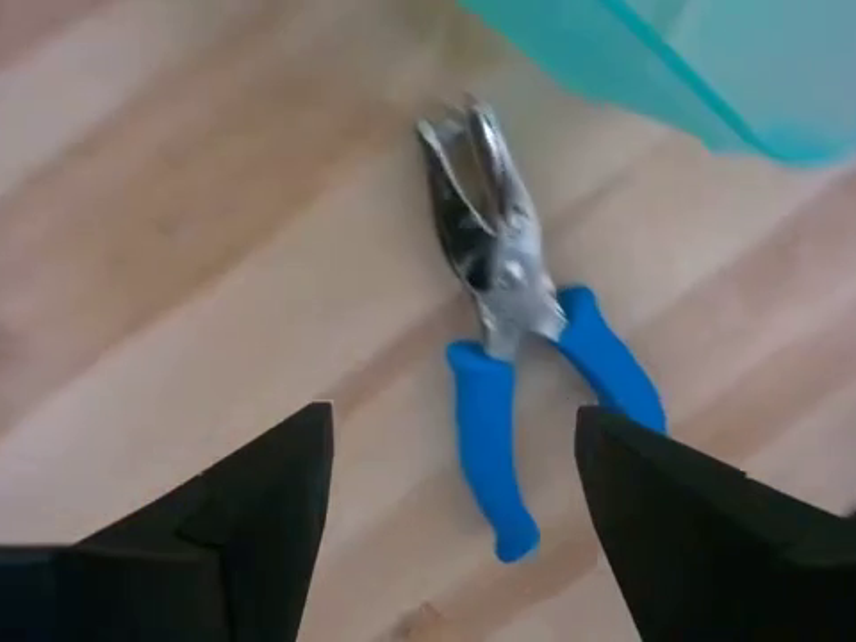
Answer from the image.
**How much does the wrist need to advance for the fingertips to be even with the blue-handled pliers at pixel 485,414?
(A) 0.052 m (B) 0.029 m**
A

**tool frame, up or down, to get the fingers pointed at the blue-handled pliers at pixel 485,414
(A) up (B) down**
B

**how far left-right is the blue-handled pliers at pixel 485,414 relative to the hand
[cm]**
1.4 cm right

